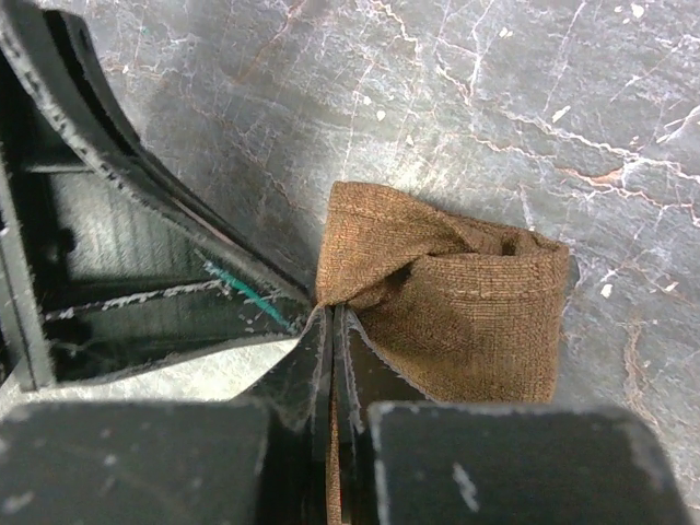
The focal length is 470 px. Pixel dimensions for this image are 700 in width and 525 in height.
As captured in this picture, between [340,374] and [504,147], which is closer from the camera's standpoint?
[340,374]

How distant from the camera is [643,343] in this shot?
137 millimetres

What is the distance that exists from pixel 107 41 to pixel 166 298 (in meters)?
0.137

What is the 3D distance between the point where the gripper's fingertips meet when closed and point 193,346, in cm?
4.6

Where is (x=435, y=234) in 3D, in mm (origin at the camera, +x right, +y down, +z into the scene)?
(26, -8, 142)

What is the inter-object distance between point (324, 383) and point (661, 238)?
107mm

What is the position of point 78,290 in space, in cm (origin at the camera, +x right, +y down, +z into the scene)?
(-7.9, 0.8, 13.5)

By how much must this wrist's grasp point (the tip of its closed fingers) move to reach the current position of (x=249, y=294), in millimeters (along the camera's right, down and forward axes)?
(-27, -7, 2)

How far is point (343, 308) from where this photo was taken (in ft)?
0.460

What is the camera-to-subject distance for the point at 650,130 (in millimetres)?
132

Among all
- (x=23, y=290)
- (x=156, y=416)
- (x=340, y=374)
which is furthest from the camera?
(x=23, y=290)

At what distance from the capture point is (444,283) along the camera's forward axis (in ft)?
0.446

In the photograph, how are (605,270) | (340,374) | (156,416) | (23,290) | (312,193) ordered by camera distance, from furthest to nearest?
(312,193)
(605,270)
(23,290)
(340,374)
(156,416)

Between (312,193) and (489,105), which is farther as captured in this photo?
(312,193)

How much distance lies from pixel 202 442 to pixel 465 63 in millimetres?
147

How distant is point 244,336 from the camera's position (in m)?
0.155

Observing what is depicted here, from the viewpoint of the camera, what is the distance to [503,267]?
13.0 cm

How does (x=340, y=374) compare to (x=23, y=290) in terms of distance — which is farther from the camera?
(x=23, y=290)

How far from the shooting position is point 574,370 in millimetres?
144

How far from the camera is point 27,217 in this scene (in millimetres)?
117

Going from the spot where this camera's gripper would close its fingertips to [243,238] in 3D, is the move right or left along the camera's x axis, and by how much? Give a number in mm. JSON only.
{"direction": "left", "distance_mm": 36}

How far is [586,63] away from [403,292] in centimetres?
8.5

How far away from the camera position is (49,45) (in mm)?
114

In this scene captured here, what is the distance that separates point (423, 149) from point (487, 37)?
38mm

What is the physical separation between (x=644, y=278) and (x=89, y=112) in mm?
160

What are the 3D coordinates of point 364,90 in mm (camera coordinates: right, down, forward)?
(5, -59, 163)

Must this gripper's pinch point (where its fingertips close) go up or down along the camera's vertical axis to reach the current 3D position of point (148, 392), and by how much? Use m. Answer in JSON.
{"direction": "down", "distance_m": 0.042}
